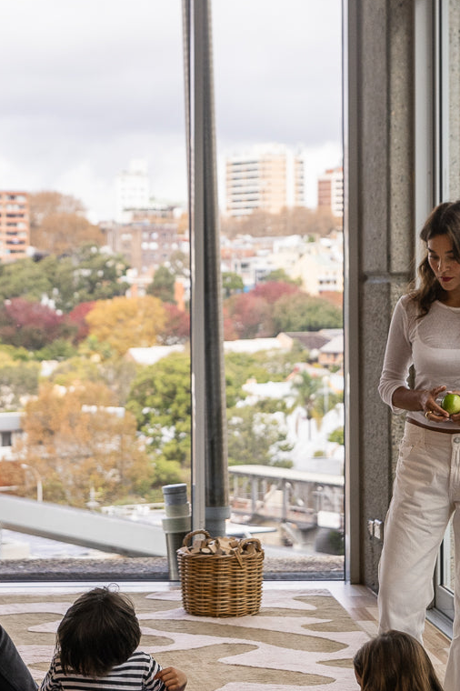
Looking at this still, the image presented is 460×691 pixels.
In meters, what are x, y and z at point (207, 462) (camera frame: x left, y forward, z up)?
(0.10, 6.66, -0.52)

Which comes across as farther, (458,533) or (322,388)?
(322,388)

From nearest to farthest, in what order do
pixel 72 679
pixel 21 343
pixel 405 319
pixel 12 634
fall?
pixel 72 679 → pixel 405 319 → pixel 12 634 → pixel 21 343

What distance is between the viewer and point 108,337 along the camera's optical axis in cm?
658

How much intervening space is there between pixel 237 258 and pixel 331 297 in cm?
46

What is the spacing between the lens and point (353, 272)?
6673mm

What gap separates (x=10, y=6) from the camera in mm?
6488

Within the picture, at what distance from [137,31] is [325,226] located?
120cm

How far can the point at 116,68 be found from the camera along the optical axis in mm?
6551

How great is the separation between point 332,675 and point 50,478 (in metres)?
2.01

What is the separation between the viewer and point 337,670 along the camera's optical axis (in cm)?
498

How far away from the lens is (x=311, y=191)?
263 inches

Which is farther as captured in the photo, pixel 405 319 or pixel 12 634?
pixel 12 634

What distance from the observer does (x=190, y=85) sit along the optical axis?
6.56 meters

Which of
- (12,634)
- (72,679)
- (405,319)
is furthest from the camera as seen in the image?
(12,634)

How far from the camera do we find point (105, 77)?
6.54 metres

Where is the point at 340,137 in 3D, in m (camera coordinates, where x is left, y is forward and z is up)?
(-0.49, 6.70, 0.93)

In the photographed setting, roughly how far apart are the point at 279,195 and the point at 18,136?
3.89 ft

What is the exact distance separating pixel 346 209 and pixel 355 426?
0.97m

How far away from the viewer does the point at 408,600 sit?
13.2 ft

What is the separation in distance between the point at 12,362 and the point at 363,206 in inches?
66.5

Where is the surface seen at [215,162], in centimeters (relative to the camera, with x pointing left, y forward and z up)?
(6, 660, 81)

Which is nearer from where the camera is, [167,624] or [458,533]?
[458,533]
